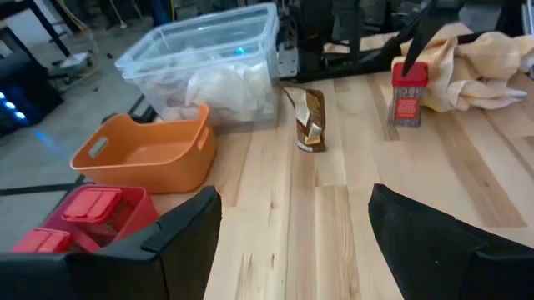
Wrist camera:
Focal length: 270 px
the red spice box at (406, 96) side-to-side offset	right 19 cm
